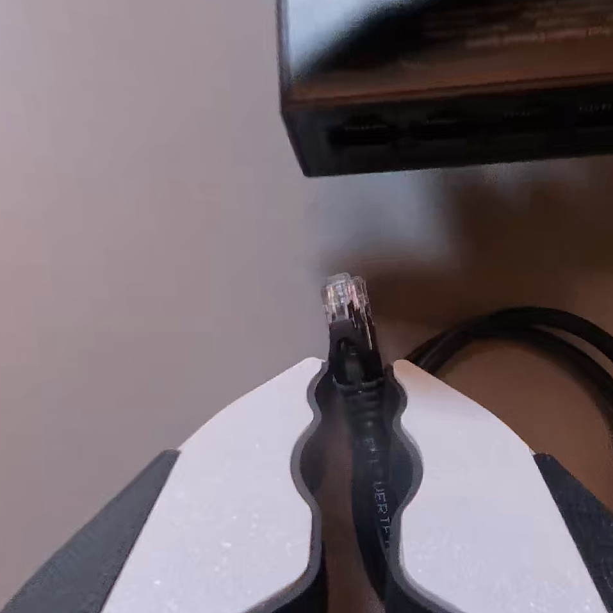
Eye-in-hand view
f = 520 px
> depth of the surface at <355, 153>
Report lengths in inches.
~4 inches.
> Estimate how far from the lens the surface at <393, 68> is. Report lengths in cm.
~9 centimetres.
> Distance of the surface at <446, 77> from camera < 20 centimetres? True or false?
True.
